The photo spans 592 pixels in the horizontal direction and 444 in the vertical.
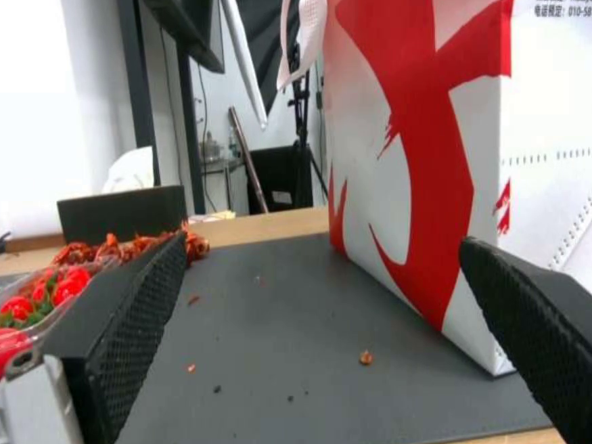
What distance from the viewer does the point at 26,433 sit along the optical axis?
0.196 feet

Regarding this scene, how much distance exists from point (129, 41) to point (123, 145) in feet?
0.696

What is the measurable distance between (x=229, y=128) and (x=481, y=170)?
2501 mm

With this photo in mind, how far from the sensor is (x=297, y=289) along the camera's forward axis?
35.2cm

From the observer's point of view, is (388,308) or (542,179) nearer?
(542,179)

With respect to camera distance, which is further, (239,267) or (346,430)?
(239,267)

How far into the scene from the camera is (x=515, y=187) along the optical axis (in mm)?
185

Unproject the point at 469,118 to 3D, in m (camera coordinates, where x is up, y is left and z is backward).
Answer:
(0.046, -0.103, -0.195)

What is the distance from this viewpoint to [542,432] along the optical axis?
0.540 feet

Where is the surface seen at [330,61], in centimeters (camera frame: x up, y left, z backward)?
(13.1, -3.8, -35.9)

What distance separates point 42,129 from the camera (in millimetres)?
695

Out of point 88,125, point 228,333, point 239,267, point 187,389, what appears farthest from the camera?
point 88,125

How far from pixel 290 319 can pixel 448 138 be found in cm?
17.1

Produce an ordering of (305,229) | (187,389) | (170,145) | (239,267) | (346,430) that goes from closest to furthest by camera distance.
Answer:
1. (346,430)
2. (187,389)
3. (239,267)
4. (305,229)
5. (170,145)

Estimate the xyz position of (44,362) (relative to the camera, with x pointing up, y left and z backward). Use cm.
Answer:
(-2.3, 5.5, -7.0)

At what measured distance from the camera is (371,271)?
343mm

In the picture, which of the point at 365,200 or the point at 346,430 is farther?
the point at 365,200

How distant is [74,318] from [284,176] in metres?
2.433

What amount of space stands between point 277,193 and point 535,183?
2374mm

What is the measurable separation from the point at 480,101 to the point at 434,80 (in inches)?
1.45

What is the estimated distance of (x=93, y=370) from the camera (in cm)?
7.2

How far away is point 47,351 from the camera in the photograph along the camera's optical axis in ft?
0.237

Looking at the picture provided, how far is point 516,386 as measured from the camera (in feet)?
0.631
